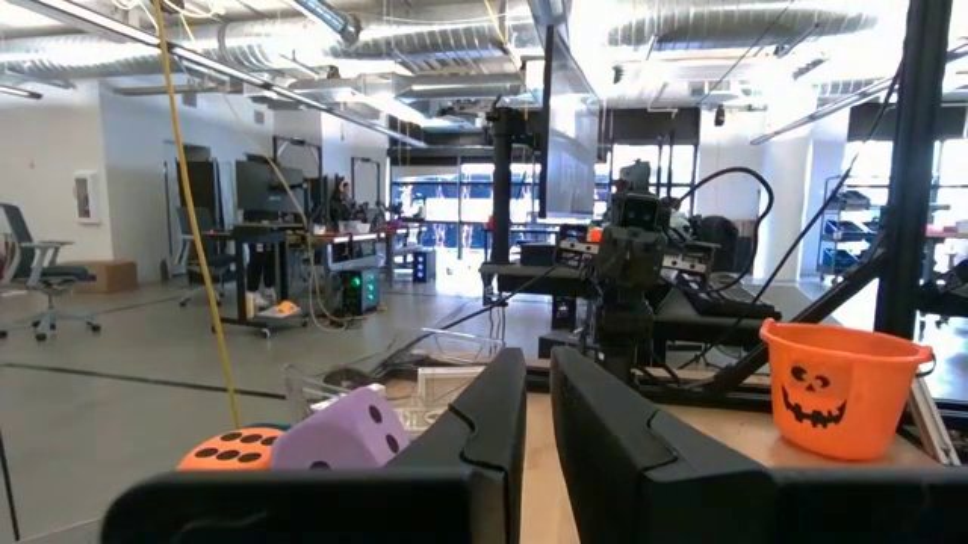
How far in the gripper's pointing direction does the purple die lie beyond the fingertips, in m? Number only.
0.197
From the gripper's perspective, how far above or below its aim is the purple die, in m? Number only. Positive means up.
-0.175
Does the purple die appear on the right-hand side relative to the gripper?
No.
